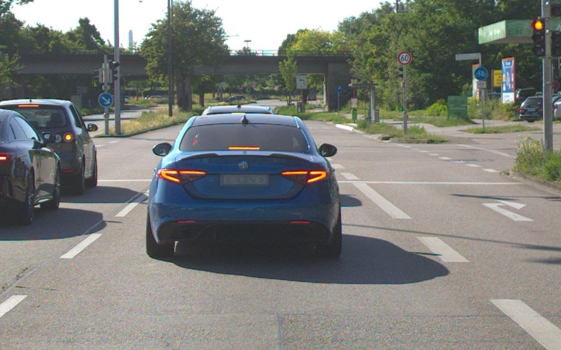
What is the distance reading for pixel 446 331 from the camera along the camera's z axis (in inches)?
443

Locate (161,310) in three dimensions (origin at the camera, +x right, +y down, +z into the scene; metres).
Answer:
(-0.88, 1.00, 12.23)

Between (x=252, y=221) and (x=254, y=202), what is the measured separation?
19 centimetres

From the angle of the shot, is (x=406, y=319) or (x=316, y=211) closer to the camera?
(x=406, y=319)

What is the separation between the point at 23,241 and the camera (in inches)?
712

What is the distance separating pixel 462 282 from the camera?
1435 cm

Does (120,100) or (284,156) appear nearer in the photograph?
(284,156)

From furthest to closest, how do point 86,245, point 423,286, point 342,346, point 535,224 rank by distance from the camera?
point 535,224 > point 86,245 > point 423,286 > point 342,346

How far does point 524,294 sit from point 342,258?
2.87m

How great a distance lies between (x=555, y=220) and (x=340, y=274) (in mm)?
7957

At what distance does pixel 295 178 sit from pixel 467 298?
2791mm

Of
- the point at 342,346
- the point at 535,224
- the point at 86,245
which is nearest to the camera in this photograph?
the point at 342,346

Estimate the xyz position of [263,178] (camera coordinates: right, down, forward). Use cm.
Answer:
(-16, 3, 1529)

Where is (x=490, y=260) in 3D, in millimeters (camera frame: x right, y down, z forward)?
(2070, 840, 16215)

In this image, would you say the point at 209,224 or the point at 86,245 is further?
the point at 86,245

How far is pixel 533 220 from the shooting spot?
868 inches

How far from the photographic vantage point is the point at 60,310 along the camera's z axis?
39.8ft

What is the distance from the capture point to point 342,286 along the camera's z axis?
45.3 feet

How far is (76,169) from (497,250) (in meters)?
10.3

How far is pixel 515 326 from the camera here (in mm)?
11389

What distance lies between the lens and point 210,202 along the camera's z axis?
15267mm

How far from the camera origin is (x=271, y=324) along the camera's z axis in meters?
11.3

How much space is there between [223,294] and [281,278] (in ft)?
4.32
